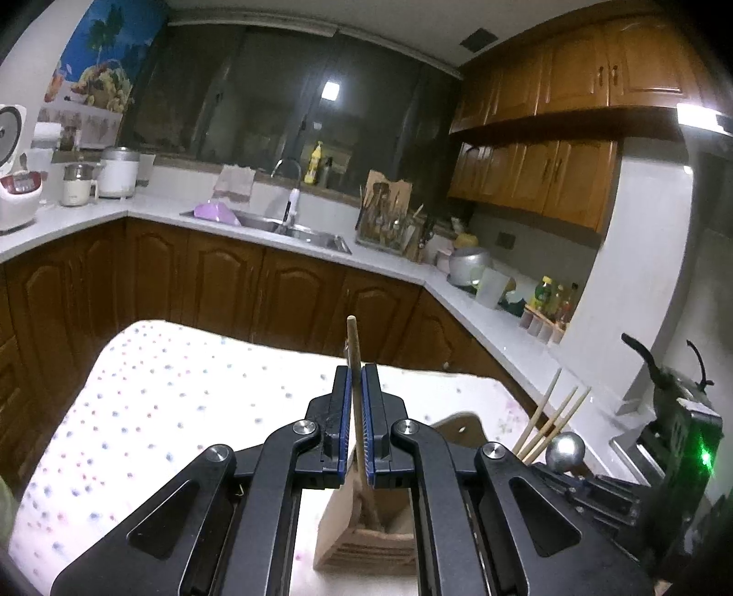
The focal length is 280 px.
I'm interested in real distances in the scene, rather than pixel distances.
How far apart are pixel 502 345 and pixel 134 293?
5.081 feet

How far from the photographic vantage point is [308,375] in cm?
45.1

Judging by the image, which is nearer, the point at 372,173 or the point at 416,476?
the point at 416,476

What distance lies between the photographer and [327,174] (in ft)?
5.180

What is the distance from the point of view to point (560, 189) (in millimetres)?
822

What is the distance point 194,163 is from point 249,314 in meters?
1.047

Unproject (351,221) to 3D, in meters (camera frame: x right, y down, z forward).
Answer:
(-0.007, -0.477, 1.643)

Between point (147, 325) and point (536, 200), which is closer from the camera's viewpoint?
point (147, 325)

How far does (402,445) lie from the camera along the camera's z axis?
75 millimetres

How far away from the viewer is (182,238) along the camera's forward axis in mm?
1035

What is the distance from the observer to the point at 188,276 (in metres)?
1.099

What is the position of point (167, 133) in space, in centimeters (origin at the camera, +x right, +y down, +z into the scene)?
(-127.6, -115.7, 137.6)

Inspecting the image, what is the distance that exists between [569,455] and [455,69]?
229.5 cm

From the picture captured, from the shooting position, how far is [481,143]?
4.628 feet

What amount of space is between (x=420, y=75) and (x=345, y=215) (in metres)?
1.216

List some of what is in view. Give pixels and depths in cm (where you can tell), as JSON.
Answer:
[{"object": "wooden chopstick", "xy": [354, 348]}, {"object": "wooden utensil holder", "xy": [367, 537], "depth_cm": 13.7}, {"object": "spoon", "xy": [567, 452], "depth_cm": 14.8}]

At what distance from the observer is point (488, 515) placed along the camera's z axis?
0.161 feet

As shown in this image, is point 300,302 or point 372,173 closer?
point 300,302
